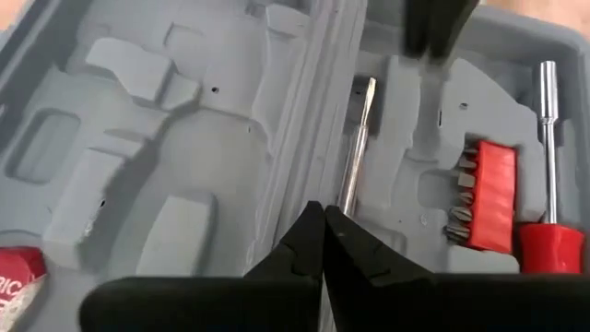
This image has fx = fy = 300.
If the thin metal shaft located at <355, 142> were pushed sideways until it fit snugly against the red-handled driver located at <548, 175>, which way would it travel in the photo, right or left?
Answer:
right
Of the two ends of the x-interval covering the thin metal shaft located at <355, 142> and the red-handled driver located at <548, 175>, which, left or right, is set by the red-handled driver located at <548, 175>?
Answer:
right
